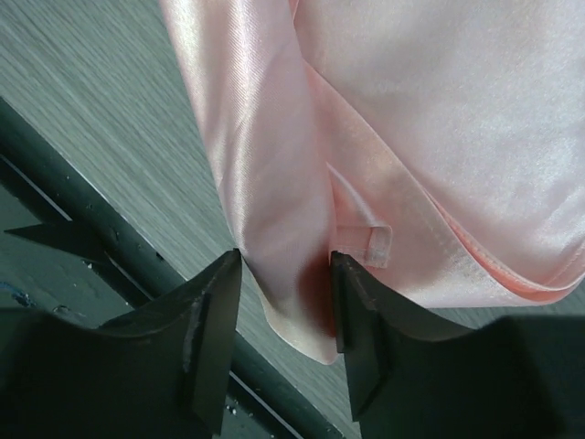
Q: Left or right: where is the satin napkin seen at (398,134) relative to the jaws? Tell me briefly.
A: Right, I think.
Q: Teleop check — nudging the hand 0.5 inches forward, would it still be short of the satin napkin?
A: yes
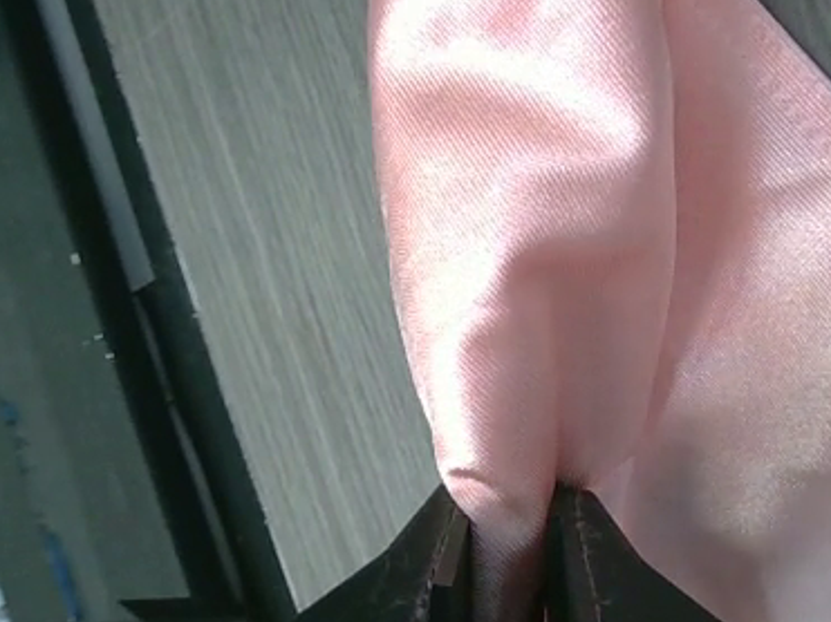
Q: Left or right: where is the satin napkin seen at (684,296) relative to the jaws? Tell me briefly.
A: Right, I think.
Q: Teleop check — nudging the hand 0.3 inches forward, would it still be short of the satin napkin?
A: yes
